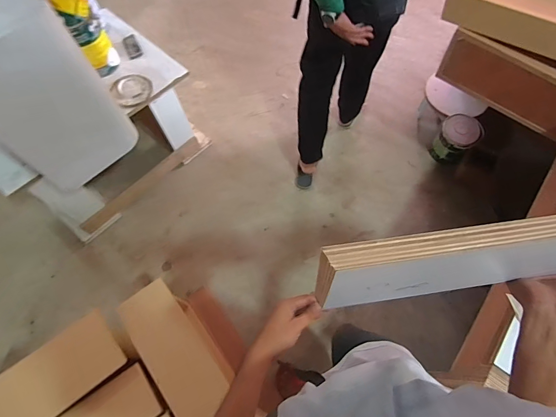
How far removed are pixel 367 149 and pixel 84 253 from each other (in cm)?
146.6

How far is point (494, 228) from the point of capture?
9.68 inches

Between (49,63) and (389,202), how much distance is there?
4.494 ft

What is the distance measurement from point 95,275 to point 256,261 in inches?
30.07

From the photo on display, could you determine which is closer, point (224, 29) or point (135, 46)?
point (135, 46)

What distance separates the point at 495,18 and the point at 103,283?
6.216ft

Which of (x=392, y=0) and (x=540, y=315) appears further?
(x=392, y=0)

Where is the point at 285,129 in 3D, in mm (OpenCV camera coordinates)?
(52, -430, 1889)

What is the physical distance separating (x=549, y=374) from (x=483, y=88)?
3.404ft

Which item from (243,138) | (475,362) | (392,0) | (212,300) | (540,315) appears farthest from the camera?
(243,138)

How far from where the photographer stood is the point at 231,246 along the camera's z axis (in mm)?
1622

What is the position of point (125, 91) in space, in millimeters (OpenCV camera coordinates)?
(-575, -450, 1418)

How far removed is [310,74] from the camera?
1429mm

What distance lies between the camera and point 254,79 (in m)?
2.110

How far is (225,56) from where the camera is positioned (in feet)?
7.311

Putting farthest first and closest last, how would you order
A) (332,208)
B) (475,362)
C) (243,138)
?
(243,138) → (332,208) → (475,362)

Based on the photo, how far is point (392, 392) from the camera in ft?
1.239

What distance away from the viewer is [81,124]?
1112 millimetres

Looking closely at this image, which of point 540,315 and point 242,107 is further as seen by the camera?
point 242,107

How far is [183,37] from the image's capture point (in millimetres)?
2309

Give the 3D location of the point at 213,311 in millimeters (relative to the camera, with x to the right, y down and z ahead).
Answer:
(-261, 433, 1478)

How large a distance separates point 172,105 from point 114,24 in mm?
407

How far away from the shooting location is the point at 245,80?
2.117 m
